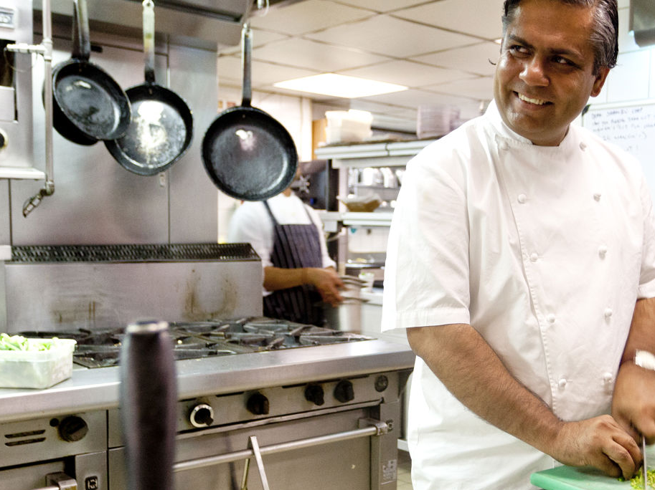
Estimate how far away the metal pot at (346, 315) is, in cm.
380.5
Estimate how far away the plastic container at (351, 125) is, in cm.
420.3
